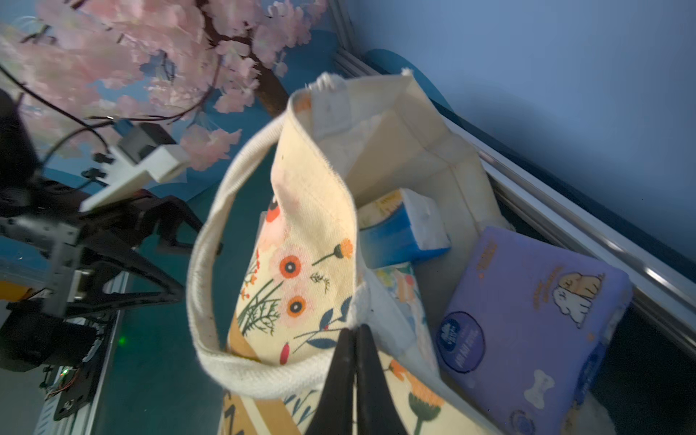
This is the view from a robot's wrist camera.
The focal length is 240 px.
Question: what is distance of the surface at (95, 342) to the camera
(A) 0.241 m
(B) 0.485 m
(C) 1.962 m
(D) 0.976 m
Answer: (B)

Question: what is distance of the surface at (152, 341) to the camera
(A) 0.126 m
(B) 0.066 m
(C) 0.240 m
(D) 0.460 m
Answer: (D)

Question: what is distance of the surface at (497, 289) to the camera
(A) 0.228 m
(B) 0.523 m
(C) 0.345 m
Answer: (A)

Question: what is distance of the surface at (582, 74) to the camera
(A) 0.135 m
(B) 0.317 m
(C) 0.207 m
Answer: (C)

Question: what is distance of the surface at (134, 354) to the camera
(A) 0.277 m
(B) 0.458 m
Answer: (B)

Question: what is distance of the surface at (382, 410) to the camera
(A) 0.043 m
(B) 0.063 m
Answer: (B)

